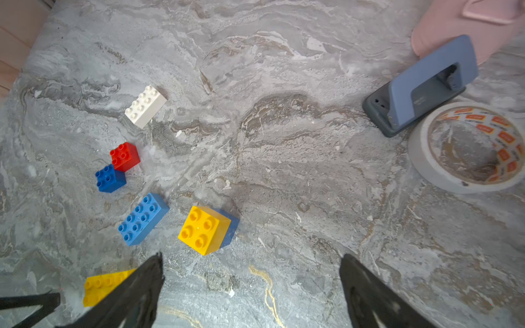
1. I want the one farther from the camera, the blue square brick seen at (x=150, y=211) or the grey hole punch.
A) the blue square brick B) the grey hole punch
A)
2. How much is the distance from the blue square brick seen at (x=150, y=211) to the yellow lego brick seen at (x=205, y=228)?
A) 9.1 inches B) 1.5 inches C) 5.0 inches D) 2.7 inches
C)
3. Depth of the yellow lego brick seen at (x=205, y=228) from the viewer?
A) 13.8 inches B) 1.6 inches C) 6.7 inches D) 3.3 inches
C)
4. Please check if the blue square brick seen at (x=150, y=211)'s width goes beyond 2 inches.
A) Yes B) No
B)
